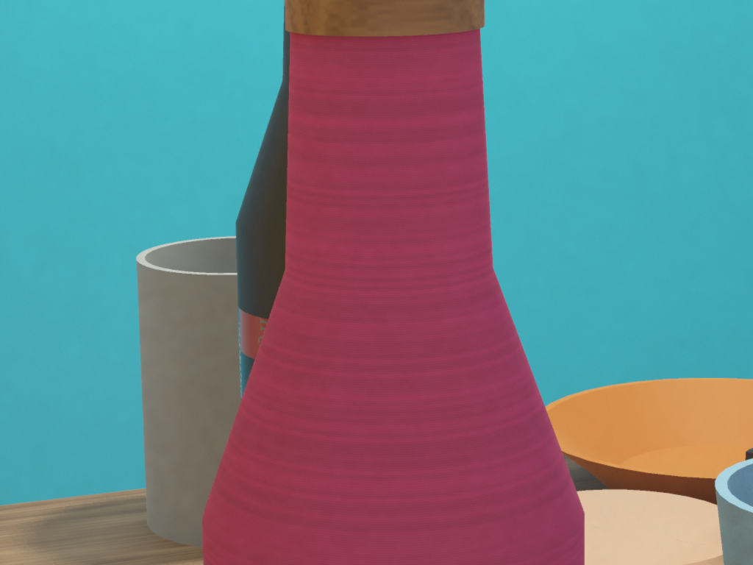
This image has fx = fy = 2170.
<question>So how far away from us is the point at x=128, y=358 in this picture?</question>
<answer>115.7 centimeters.</answer>
<question>Measure the straight-line distance from the point at x=303, y=376 to the point at x=599, y=524.</question>
<answer>35.6 centimeters.</answer>
<question>Measure the point at x=373, y=137 to the point at x=128, y=358, straight line.</question>
<answer>85.4 centimeters.</answer>
<question>What's the range from the camera to the point at x=748, y=65?</question>
<answer>125.2 centimeters.</answer>
<question>distance from the point at x=148, y=358 to the point at x=570, y=487?</question>
<answer>44.0 centimeters.</answer>
<question>Say which is more distant from the camera: the point at x=373, y=137 or the point at x=599, y=524.</question>
<answer>The point at x=599, y=524.</answer>
<question>Give me the depth of the point at x=303, y=376.</question>
<answer>32.1 centimeters.</answer>
<question>From where this photo was taken, how far away is the point at x=148, y=358?</question>
<answer>76.2 centimeters.</answer>
